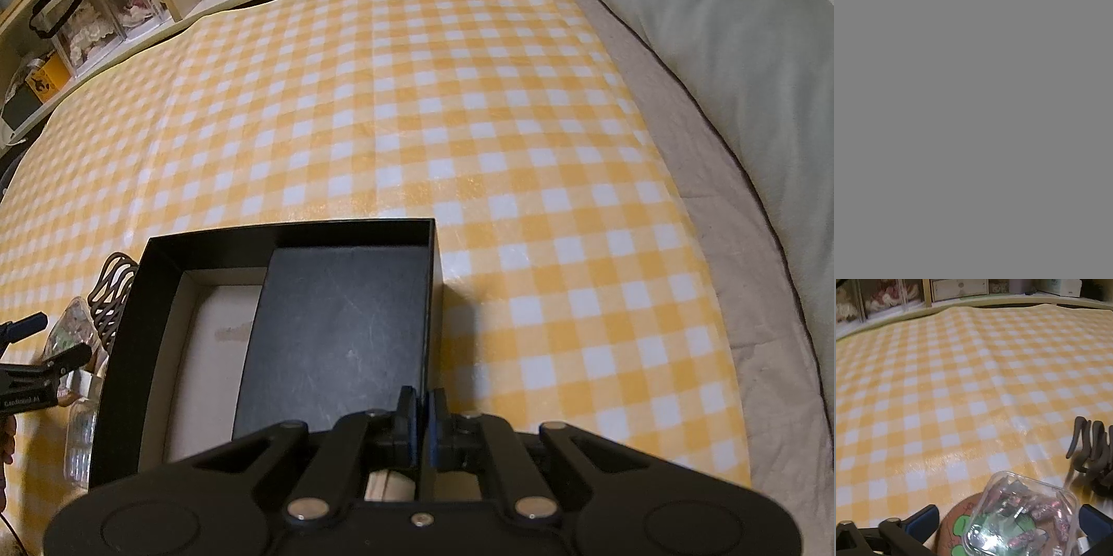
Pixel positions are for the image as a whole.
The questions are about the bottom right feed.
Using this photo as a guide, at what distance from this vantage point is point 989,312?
495mm

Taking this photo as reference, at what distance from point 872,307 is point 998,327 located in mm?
402

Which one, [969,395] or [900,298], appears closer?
[969,395]

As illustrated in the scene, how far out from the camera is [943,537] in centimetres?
13.8

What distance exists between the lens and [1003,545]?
12.3cm

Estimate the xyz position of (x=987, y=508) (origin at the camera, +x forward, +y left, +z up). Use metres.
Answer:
(0.145, -0.008, -0.065)

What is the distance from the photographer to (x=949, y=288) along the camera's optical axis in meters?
0.57

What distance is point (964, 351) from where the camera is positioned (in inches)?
13.83

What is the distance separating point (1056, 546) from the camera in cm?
11.7

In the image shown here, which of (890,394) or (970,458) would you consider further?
(890,394)

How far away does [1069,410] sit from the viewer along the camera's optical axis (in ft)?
0.80

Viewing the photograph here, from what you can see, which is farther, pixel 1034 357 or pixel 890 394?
pixel 1034 357

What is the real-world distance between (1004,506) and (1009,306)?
568 millimetres

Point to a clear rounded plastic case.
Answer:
[1021,520]

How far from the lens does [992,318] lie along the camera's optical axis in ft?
1.53

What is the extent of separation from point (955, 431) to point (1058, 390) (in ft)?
0.48

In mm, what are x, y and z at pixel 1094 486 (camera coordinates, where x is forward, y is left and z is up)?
(167, -108, -61)

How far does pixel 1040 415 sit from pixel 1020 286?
54.4cm

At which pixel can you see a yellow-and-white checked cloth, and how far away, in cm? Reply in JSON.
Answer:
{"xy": [964, 383], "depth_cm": 28.9}
